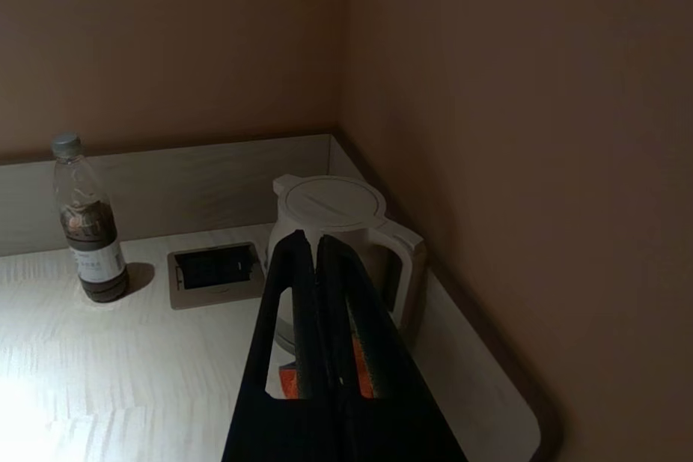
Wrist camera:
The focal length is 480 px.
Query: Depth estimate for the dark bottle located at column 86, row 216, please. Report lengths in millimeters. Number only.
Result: 587
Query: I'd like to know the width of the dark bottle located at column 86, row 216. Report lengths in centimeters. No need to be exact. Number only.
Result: 6
